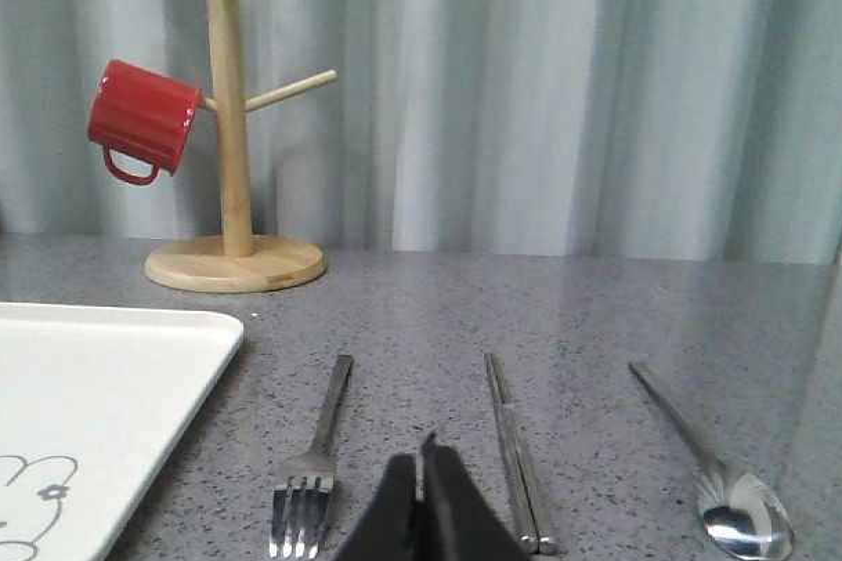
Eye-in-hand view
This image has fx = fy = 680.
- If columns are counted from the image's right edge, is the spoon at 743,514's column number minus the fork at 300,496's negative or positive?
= negative
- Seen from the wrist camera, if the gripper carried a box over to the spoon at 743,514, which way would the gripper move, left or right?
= right
